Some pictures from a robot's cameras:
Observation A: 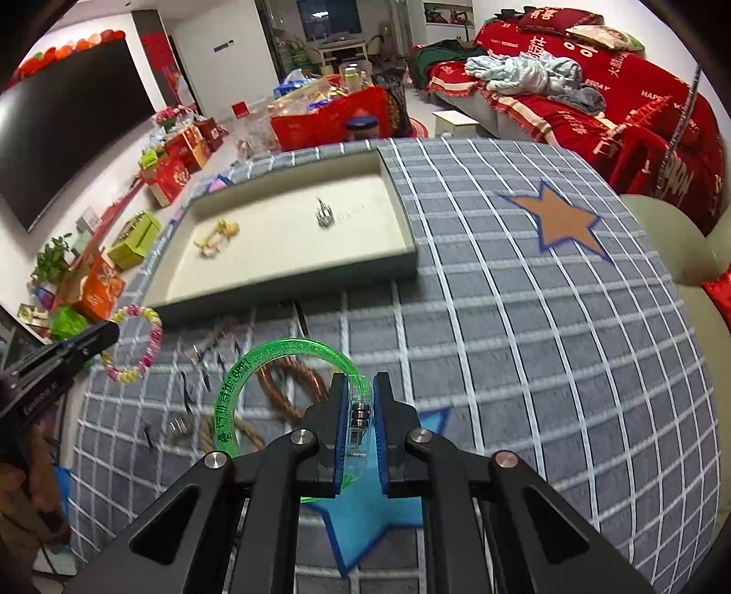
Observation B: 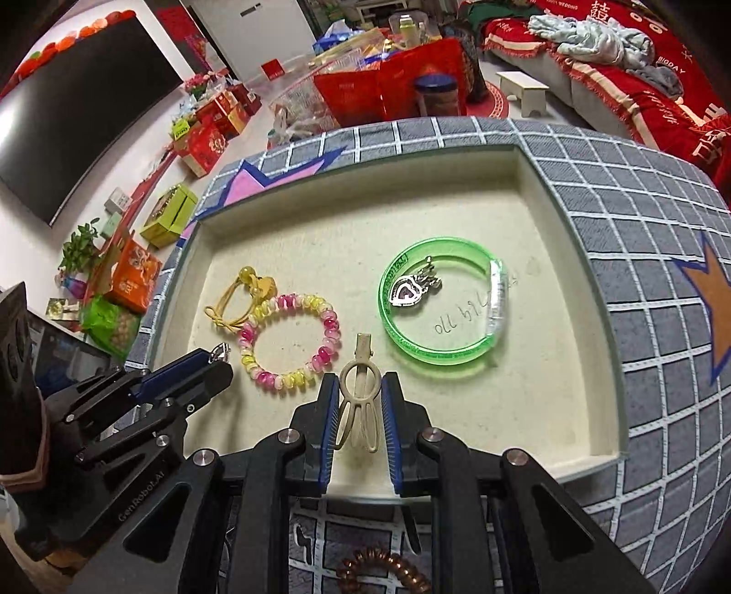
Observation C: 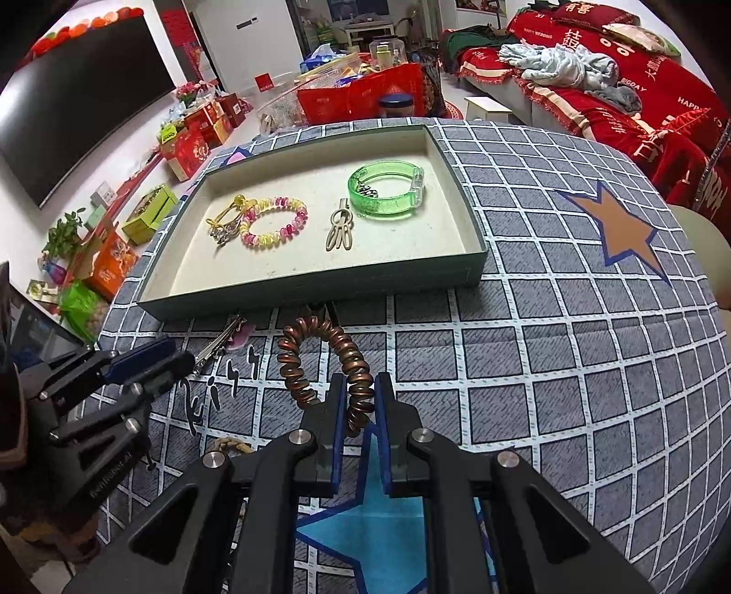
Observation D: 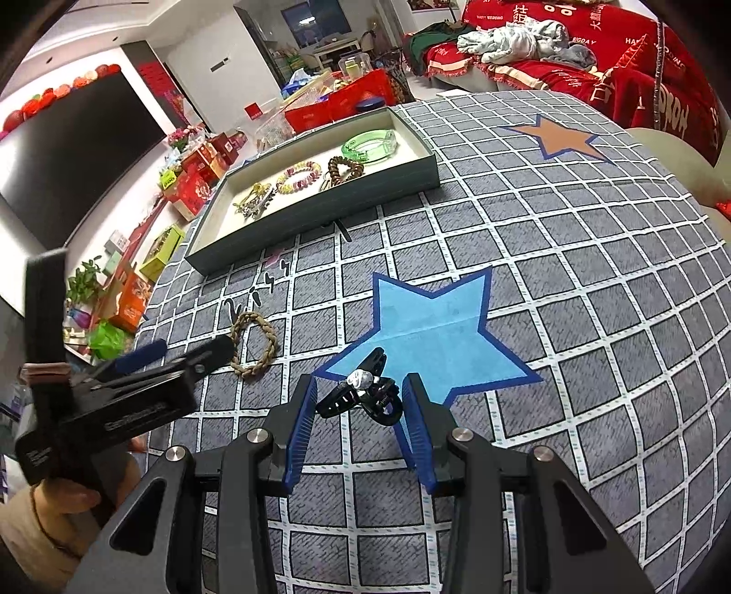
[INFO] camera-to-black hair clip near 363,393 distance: 11.1 centimeters.
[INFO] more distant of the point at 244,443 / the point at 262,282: The point at 262,282.
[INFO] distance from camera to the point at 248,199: 37.5 centimeters.
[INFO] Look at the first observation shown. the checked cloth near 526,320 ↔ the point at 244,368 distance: 20.7 centimeters.
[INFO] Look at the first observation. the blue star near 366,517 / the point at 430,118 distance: 247.4 centimeters.
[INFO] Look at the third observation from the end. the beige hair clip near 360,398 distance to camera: 12.1 centimeters.
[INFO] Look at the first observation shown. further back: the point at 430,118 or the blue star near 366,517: The point at 430,118.
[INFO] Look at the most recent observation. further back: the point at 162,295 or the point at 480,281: The point at 162,295.
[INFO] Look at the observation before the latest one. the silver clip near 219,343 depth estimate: 19.8 centimeters.
